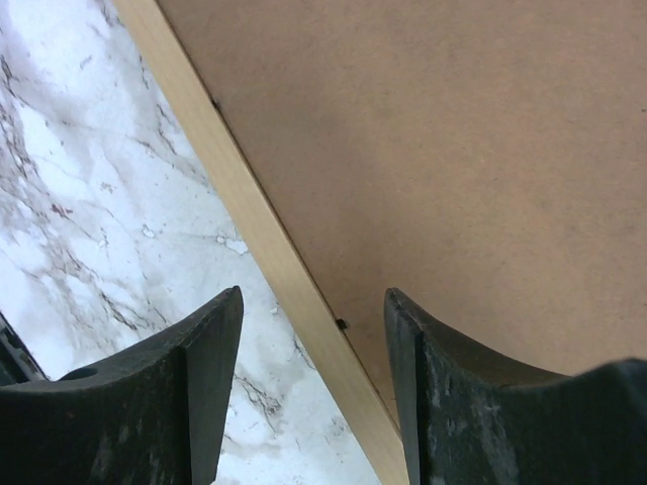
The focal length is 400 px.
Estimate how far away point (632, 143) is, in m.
0.151
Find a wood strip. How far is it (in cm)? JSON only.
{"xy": [327, 346], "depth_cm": 16.8}
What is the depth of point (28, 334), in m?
0.245
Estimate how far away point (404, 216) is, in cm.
17.2
